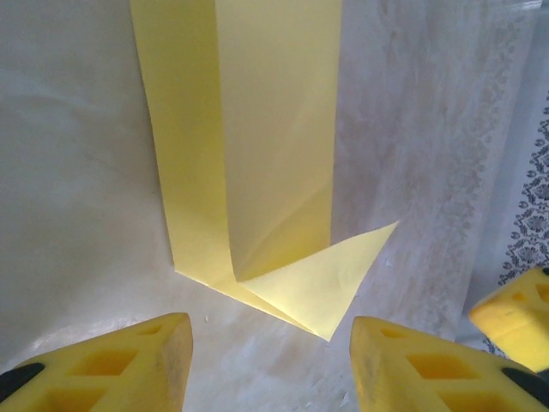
Q1. Which sits further from the lens, pixel (527, 262) or pixel (88, 16)?
A) pixel (527, 262)
B) pixel (88, 16)
A1. A

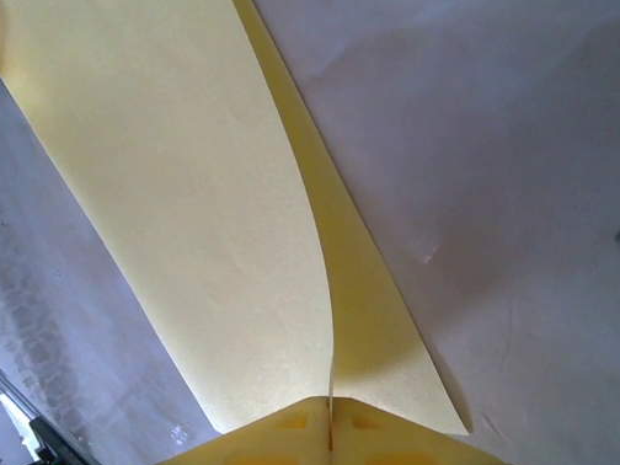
Q2. Which sits further from the lens, pixel (139, 144) or pixel (548, 174)?
A) pixel (139, 144)
B) pixel (548, 174)
A2. A

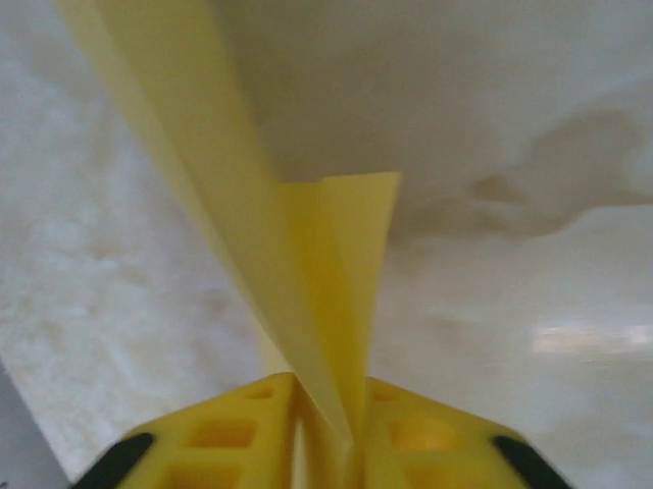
Q3. Which sits further from the lens, pixel (79, 111) or pixel (285, 393)?
A) pixel (79, 111)
B) pixel (285, 393)
A3. A

